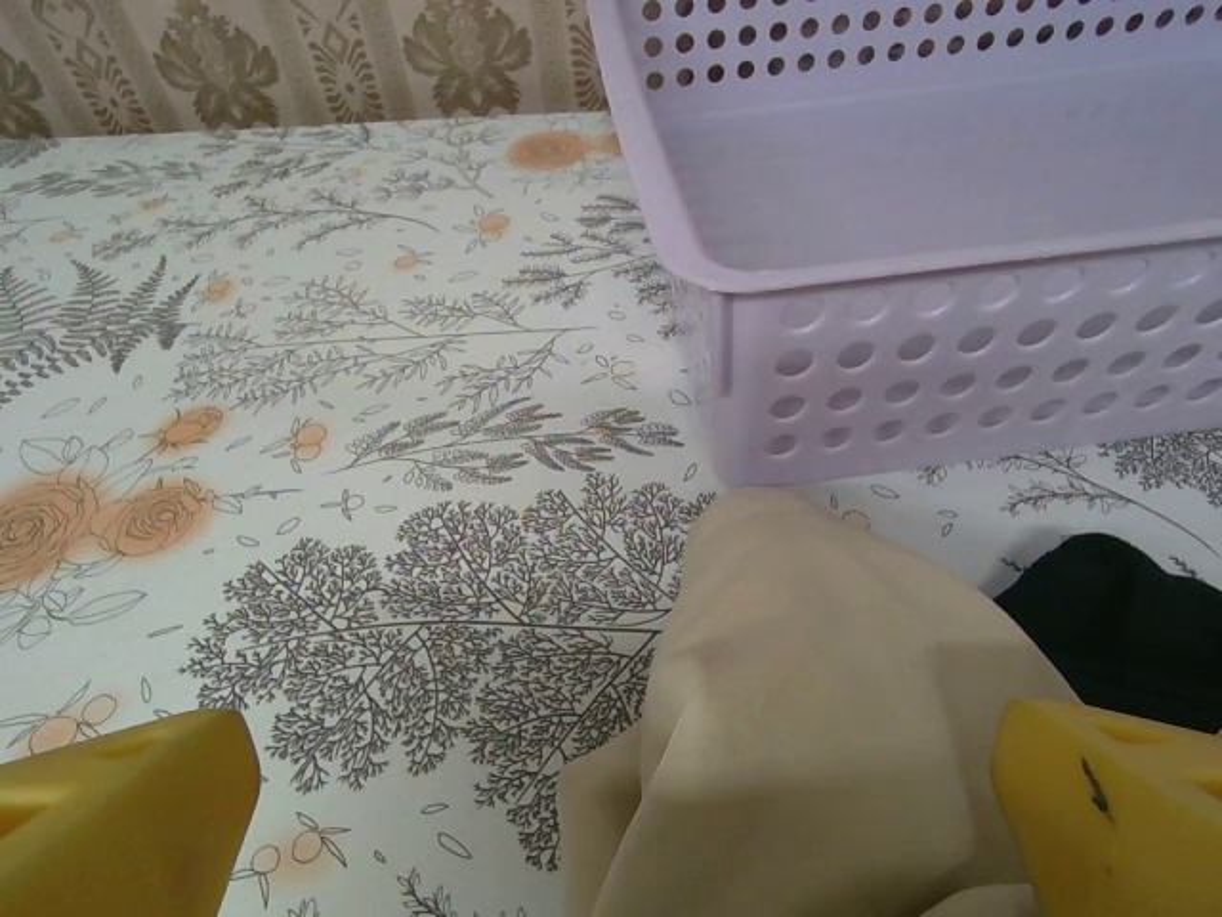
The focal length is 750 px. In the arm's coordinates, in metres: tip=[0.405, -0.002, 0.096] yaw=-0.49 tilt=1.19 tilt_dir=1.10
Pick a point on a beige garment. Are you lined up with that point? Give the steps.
Beige garment: at (820, 707)
Where the gripper would land, going straight down: (629, 762)
Error right in the picture ≈ 0.027 m
Error up in the picture ≈ 0.007 m
Picture right, in the arm's axes = (cos(yaw), sin(yaw)) = (cos(-0.49), sin(-0.49)) = (0.882, -0.471)
Picture up, in the arm's axes = (-sin(yaw), cos(yaw)) = (0.471, 0.882)
Move = error right × picture right + error up × picture up = 0.027 × (0.882, -0.471) + 0.007 × (0.471, 0.882) = (0.027, -0.007) m
Goal = tip + move = (0.405, -0.002) + (0.027, -0.007) = (0.432, -0.009) m
Length of the move = √(0.027² + (-0.007)²) = 0.028 m
Lined up (within 0.02 m)? 0.028 ≥ 0.02, so no
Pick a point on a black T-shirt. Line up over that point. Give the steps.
Black T-shirt: at (1127, 621)
Where the gripper would land, going straight down: (629, 762)
Error right in the picture ≈ 0.106 m
Error up in the picture ≈ 0.043 m
Picture right, in the arm's axes = (cos(yaw), sin(yaw)) = (cos(-0.49), sin(-0.49)) = (0.882, -0.471)
Picture up, in the arm's axes = (-sin(yaw), cos(yaw)) = (0.471, 0.882)
Move = error right × picture right + error up × picture up = 0.106 × (0.882, -0.471) + 0.043 × (0.471, 0.882) = (0.114, -0.012) m
Goal = tip + move = (0.405, -0.002) + (0.114, -0.012) = (0.519, -0.014) m
Length of the move = √(0.114² + (-0.012)²) = 0.115 m
Lined up to begin with (within 0.02 m)? 0.115 ≥ 0.02, so no
